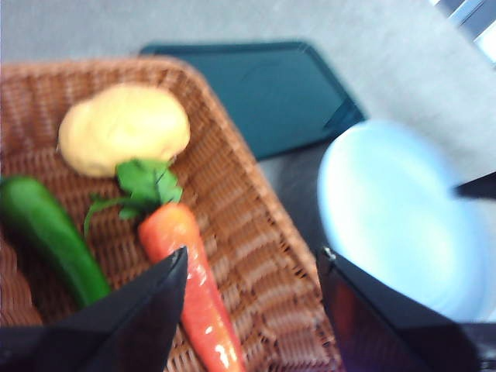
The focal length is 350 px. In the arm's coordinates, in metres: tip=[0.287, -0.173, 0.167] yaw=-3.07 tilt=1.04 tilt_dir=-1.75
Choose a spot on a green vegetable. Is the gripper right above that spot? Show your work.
Green vegetable: at (50, 233)
Spot straight below the gripper: (173, 340)
Offset right in the picture: about -0.088 m
Offset up in the picture: about 0.047 m
Picture right, in the arm's axes = (cos(yaw), sin(yaw)) = (cos(-3.07), sin(-3.07)) = (-0.997, -0.072)
Picture up, in the arm's axes = (-sin(yaw), cos(yaw)) = (0.072, -0.997)
Move = offset right * picture right + offset up * picture up = -0.088 * (-0.997, -0.072) + 0.047 * (0.072, -0.997) = (0.091, -0.041) m
Target = tip + move = (0.287, -0.173) + (0.091, -0.041) = (0.378, -0.214) m
Distance to move = sqrt(0.091^2 + (-0.041)^2) = 0.100 m
Lined up (within 0.02 m)? 0.100 >= 0.02, so no
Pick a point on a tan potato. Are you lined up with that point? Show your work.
Tan potato: at (125, 139)
Spot straight below the gripper: (173, 340)
Offset right in the picture: about -0.060 m
Offset up in the picture: about 0.115 m
Picture right, in the arm's axes = (cos(yaw), sin(yaw)) = (cos(-3.07), sin(-3.07)) = (-0.997, -0.072)
Picture up, in the arm's axes = (-sin(yaw), cos(yaw)) = (0.072, -0.997)
Move = offset right * picture right + offset up * picture up = -0.060 * (-0.997, -0.072) + 0.115 * (0.072, -0.997) = (0.068, -0.110) m
Target = tip + move = (0.287, -0.173) + (0.068, -0.110) = (0.355, -0.283) m
Distance to move = sqrt(0.068^2 + (-0.110)^2) = 0.129 m
Lined up (within 0.02 m)? 0.129 >= 0.02, so no
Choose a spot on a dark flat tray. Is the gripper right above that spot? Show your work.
Dark flat tray: at (263, 93)
Spot straight below the gripper: (173, 340)
Offset right in the picture: about 0.074 m
Offset up in the picture: about 0.289 m
Picture right, in the arm's axes = (cos(yaw), sin(yaw)) = (cos(-3.07), sin(-3.07)) = (-0.997, -0.072)
Picture up, in the arm's axes = (-sin(yaw), cos(yaw)) = (0.072, -0.997)
Move = offset right * picture right + offset up * picture up = 0.074 * (-0.997, -0.072) + 0.289 * (0.072, -0.997) = (-0.053, -0.293) m
Target = tip + move = (0.287, -0.173) + (-0.053, -0.293) = (0.234, -0.466) m
Distance to move = sqrt((-0.053)^2 + (-0.293)^2) = 0.298 m
Lined up (within 0.02 m)? 0.298 >= 0.02, so no
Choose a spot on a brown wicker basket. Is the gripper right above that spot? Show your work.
Brown wicker basket: at (256, 233)
Spot straight below the gripper: (173, 340)
Offset right in the picture: about 0.046 m
Offset up in the picture: about 0.073 m
Picture right, in the arm's axes = (cos(yaw), sin(yaw)) = (cos(-3.07), sin(-3.07)) = (-0.997, -0.072)
Picture up, in the arm's axes = (-sin(yaw), cos(yaw)) = (0.072, -0.997)
Move = offset right * picture right + offset up * picture up = 0.046 * (-0.997, -0.072) + 0.073 * (0.072, -0.997) = (-0.041, -0.076) m
Target = tip + move = (0.287, -0.173) + (-0.041, -0.076) = (0.246, -0.249) m
Distance to move = sqrt((-0.041)^2 + (-0.076)^2) = 0.086 m
Lined up (within 0.02 m)? 0.086 >= 0.02, so no
